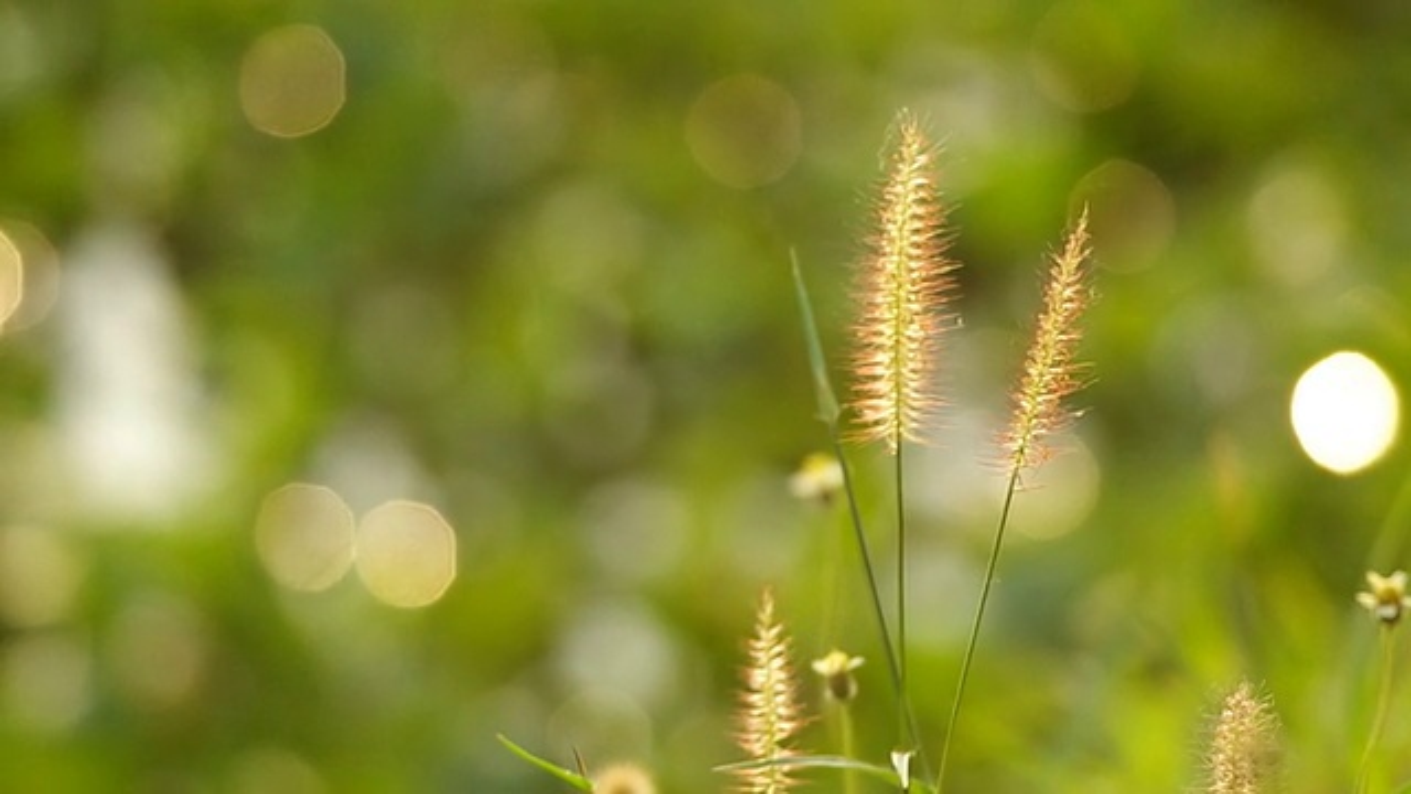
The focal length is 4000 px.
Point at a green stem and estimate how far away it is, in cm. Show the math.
Location: (874, 592)
Opposite edges: (830, 424), (927, 773)
Apparent size = sqrt((927 - 830)^2 + (773 - 424)^2) = 362 px
Physical size ≈ 7.1 cm
Depth = focal length * physical size / apparent size = 4000 * 7.1 / 362 = 78.5 cm
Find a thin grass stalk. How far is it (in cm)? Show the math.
Location: (852, 499)
Opposite edges: (790, 252), (922, 768)
Apparent size = sqrt((922 - 790)^2 + (768 - 252)^2) = 533 px
Physical size ≈ 11.2 cm
Depth = focal length * physical size / apparent size = 4000 * 11.2 / 533 = 84.1 cm
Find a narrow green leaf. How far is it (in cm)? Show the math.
Location: (814, 349)
Opposite edges: (792, 252), (832, 424)
Apparent size = sqrt((832 - 792)^2 + (424 - 252)^2) = 177 px
Physical size ≈ 3.7 cm
Depth = focal length * physical size / apparent size = 4000 * 3.7 / 177 = 83.6 cm
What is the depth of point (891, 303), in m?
0.821
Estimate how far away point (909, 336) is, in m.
0.820
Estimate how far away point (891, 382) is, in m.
0.817
